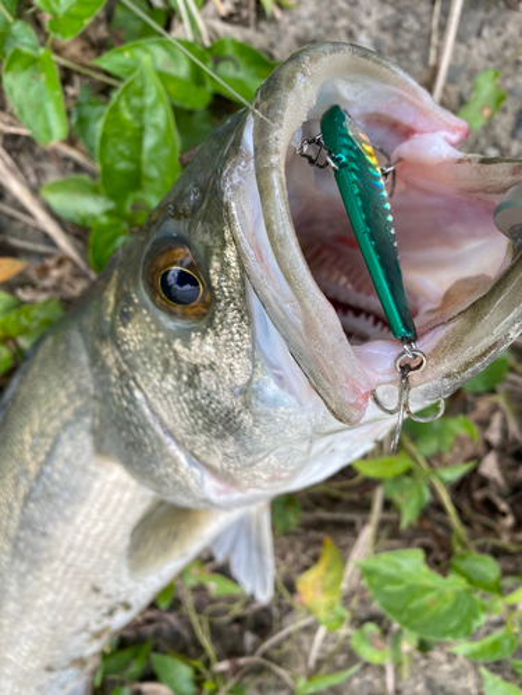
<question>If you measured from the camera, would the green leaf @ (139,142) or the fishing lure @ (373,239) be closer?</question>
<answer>fishing lure</answer>
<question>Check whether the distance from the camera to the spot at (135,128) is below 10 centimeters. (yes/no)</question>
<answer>no</answer>
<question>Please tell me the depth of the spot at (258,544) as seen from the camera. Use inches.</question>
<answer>14</answer>
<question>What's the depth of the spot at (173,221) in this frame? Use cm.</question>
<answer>20</answer>
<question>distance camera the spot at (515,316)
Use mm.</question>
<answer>162</answer>
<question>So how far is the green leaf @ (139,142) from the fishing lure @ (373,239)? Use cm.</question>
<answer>13</answer>
